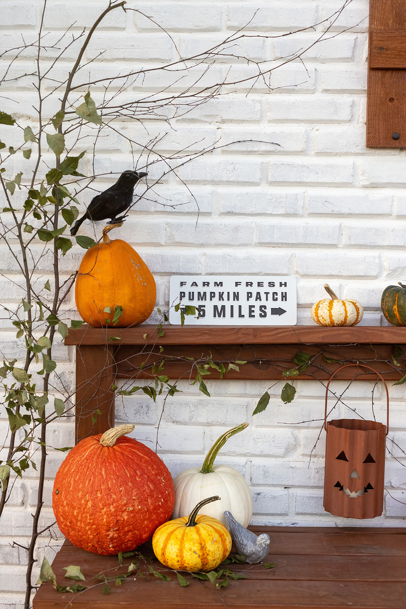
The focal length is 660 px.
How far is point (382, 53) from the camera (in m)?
1.440
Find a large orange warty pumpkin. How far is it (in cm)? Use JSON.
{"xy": [112, 493], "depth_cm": 124.2}
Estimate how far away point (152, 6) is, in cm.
146.1
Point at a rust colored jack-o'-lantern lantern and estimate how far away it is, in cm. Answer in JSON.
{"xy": [355, 465], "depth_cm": 132.9}
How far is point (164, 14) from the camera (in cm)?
146.2
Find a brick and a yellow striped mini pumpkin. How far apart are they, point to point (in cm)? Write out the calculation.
Brick: at (271, 16), depth ≈ 146.0 cm
Yellow striped mini pumpkin: at (192, 541), depth ≈ 119.9 cm
Offset across the image ≈ 108.6 cm
Depth offset = 146.0 − 119.9 = 26.1 cm
Distance = √(offset across the image² + depth offset²) = √(108.6² + 26.1²) = 111.7 cm
